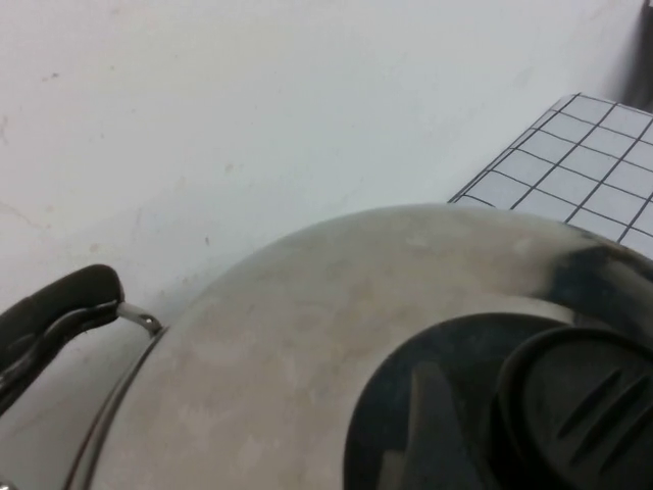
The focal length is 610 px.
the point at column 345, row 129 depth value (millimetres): 336
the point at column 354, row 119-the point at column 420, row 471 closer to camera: point at column 420, row 471
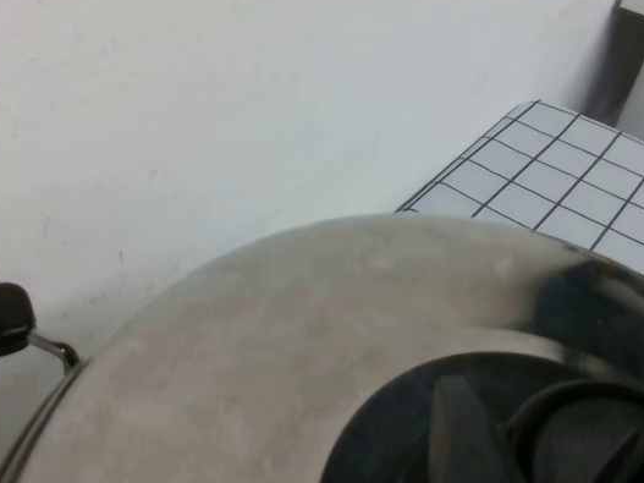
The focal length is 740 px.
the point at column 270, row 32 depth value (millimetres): 313
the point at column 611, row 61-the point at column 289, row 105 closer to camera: point at column 289, row 105
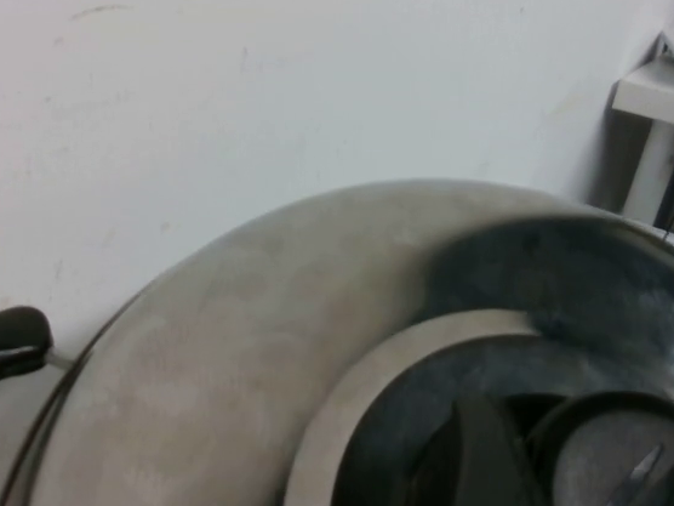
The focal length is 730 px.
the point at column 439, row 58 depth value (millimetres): 447
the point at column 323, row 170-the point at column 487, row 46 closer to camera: point at column 323, row 170
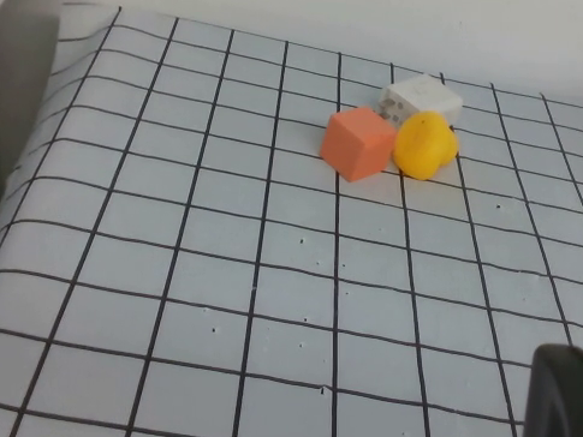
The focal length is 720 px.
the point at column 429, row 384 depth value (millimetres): 405
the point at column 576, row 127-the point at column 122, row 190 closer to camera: point at column 122, row 190
